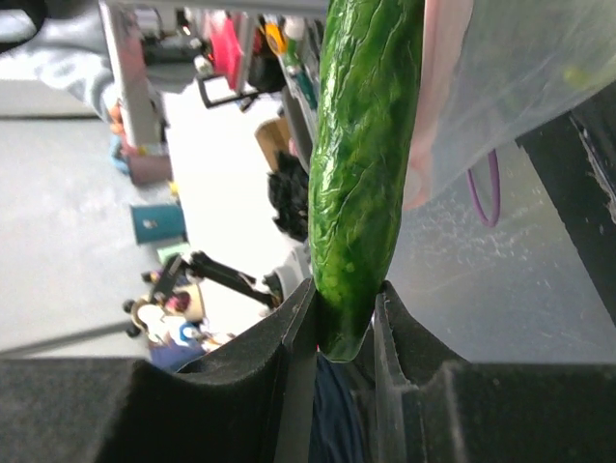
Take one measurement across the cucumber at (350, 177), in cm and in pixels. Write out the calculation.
Physical size ~ 2.9 cm
Endpoints: (309, 174), (404, 183)
Size in the image = sqrt((404 - 309)**2 + (183 - 174)**2) = 95 px
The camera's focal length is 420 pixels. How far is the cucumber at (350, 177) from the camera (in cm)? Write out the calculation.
Distance = focal length * physical size / size in the image = 420 * 2.9 / 95 = 12.8 cm
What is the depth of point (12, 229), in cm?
239.4
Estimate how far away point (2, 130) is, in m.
2.519
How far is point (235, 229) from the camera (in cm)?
259.6
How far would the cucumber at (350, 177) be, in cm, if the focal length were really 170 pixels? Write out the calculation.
Distance = focal length * physical size / size in the image = 170 * 2.9 / 95 = 5.2 cm
